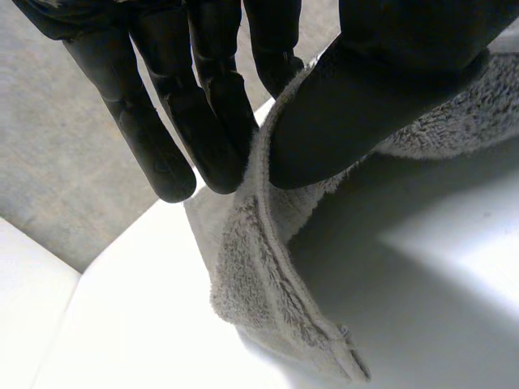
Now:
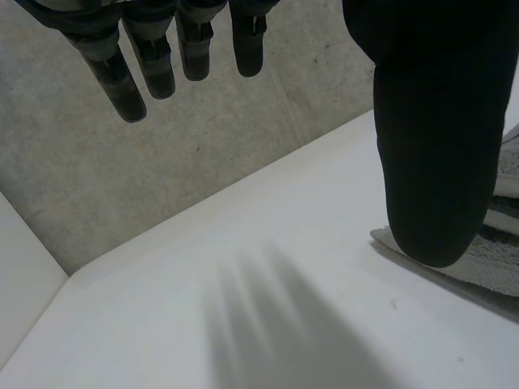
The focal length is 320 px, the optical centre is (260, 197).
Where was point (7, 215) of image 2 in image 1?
[1, 228]
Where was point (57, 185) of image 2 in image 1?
[42, 187]
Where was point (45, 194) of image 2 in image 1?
[32, 199]
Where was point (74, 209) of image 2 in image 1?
[66, 207]
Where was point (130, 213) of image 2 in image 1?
[124, 198]
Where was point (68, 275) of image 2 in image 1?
[81, 273]
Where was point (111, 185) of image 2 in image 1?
[97, 175]
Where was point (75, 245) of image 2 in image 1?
[78, 242]
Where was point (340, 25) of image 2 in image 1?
out of view
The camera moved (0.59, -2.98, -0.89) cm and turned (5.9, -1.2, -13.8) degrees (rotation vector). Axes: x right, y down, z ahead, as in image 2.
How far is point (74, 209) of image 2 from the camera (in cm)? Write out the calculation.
In image 1: (66, 207)
Lens distortion: small
Corrected for the turn = (66, 207) rotated by (-5.9, 1.2, 13.8) degrees = (74, 194)
Parallax in y = 194 − 209 = -15 px
Pixels from centre = 194 − 197 = -3 px
Depth = (focal length × move down − pixels from centre × move ahead) / parallax = (320 × (-2.98) − (-3) × (-0.89)) / (-15) = (-953.6 − 2.67) / (-15) = -956.27 / (-15) = 63.8 cm
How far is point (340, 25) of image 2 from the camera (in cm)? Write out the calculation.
In image 1: out of view, so can't triangulate
Depth by eye ≈ 66.8 cm
